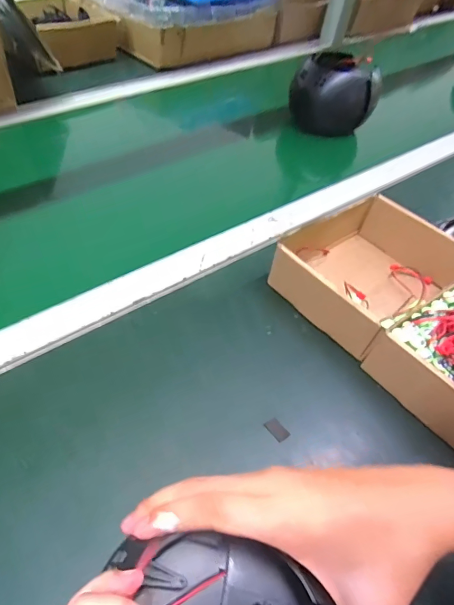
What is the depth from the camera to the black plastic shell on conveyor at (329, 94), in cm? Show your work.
Opposite edges: (288, 94), (381, 94)
True size across the line of sight ≈ 15.0 cm
Size in pixels = 381 − 288 = 93 px
Focal length ≈ 390 px
Distance from the camera = focal length × true size / size in pixels = 390 × 15.0 / 93 = 62.9 cm
